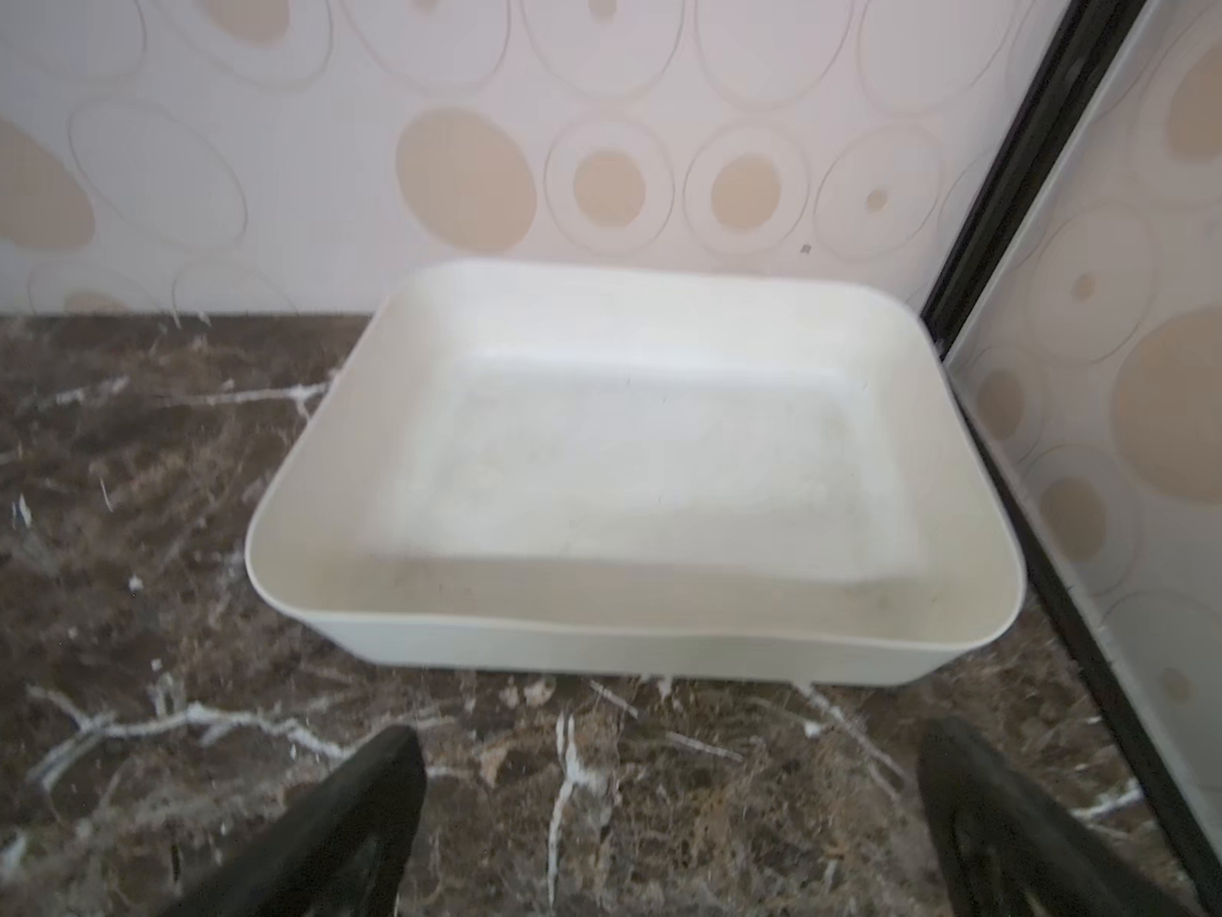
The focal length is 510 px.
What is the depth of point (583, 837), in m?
0.234
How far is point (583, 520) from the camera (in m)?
0.334
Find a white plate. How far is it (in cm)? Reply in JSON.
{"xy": [640, 472], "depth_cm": 36.1}
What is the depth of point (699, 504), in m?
0.348
